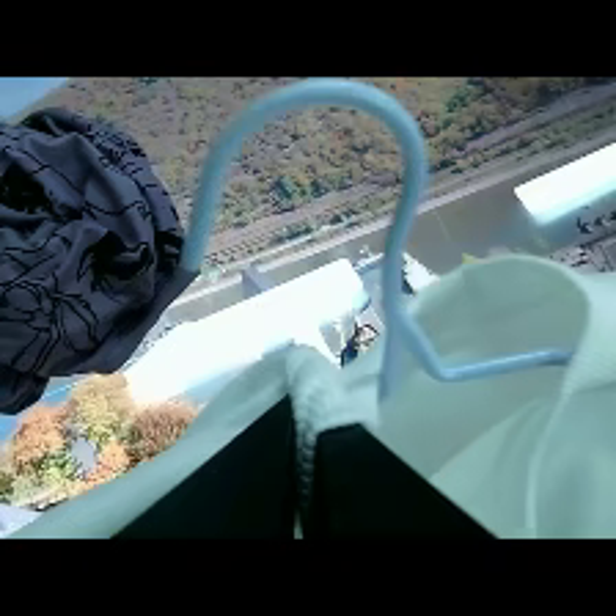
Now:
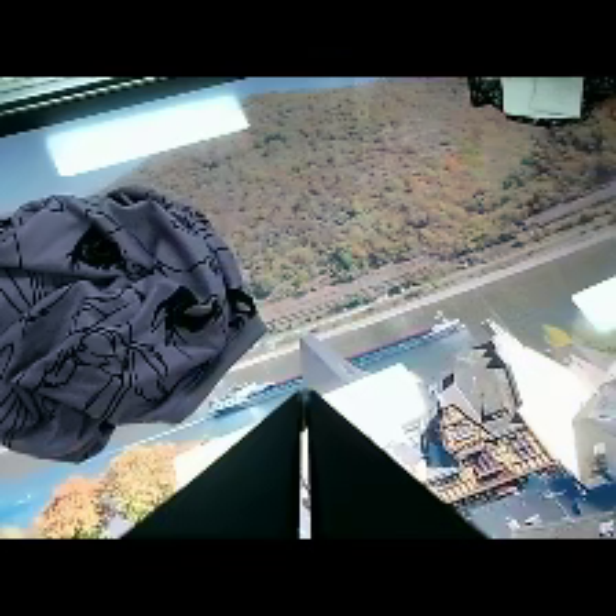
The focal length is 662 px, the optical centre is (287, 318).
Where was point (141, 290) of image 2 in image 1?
[67, 235]
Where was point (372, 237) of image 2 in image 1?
[315, 163]
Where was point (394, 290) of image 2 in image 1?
[336, 219]
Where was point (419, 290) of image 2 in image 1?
[360, 218]
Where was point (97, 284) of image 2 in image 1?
[21, 229]
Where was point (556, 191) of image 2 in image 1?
[499, 113]
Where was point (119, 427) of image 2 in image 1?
[52, 378]
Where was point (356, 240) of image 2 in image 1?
[298, 166]
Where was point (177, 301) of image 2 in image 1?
[105, 247]
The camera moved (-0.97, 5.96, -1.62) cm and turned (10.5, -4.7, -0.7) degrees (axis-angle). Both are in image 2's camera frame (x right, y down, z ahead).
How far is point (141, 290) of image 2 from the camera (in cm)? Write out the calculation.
In image 1: (67, 235)
Lens distortion: small
Without the rotation = (67, 235) rotated by (-10.5, 4.7, 0.7) degrees = (127, 355)
Disparity in y = 355 − 290 = 65 px
Pixels from centre = 355 − 318 = 37 px
Depth = (focal length × move down − pixels from centre × move ahead) ÷ disparity = (662 × 5.96 − 37 × (-1.62)) ÷ 65 = (3945.52 − (-59.94)) ÷ 65 = 4005.46 ÷ 65 = 61.6 cm
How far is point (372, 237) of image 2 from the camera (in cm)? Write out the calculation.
In image 1: (315, 163)
Lens distortion: small
Without the rotation = (315, 163) rotated by (-10.5, 4.7, 0.7) degrees = (370, 287)
Disparity in y = 287 − 237 = 50 px
Pixels from centre = 287 − 318 = -31 px
Depth = (focal length × move down − pixels from centre × move ahead) ÷ disparity = (662 × 5.96 − (-31) × (-1.62)) ÷ 50 = (3945.52 − 50.22) ÷ 50 = 3895.3 ÷ 50 = 77.9 cm
